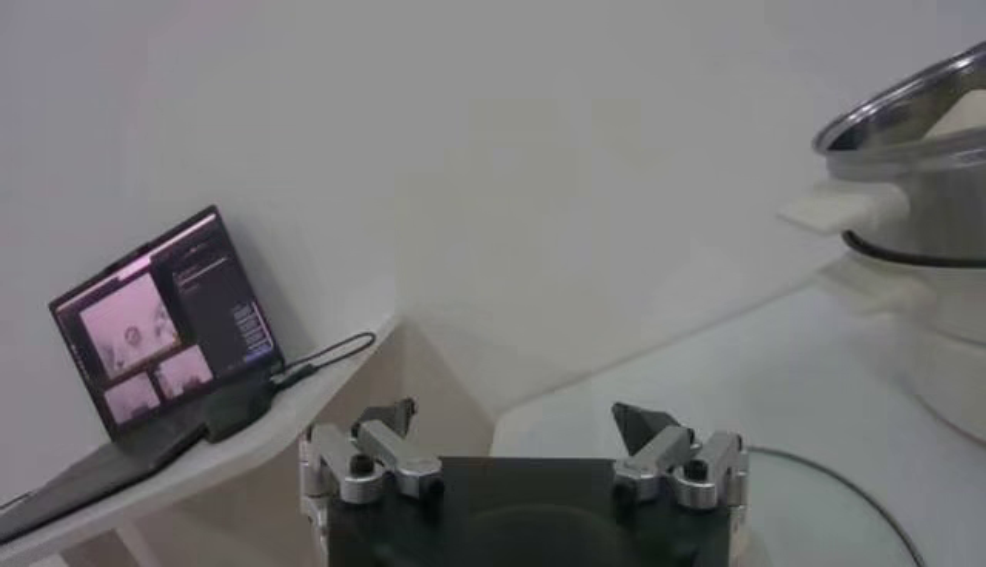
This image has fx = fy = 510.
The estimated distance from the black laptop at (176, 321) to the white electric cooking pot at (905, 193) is 33.2 inches.
